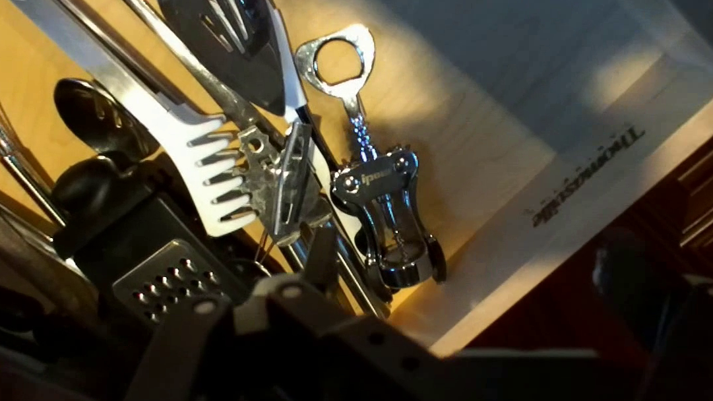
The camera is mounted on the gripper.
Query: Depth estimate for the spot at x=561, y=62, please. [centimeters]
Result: Roughly 29.6 cm.
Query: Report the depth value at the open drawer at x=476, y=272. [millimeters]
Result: Roughly 322 mm.
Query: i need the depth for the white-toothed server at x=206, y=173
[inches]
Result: Roughly 11.7 in.
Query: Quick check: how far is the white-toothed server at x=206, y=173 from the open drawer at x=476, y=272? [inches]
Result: Roughly 7.3 in.
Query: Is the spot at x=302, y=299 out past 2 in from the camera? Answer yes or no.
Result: Yes.
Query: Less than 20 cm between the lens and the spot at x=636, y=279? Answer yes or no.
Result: Yes.
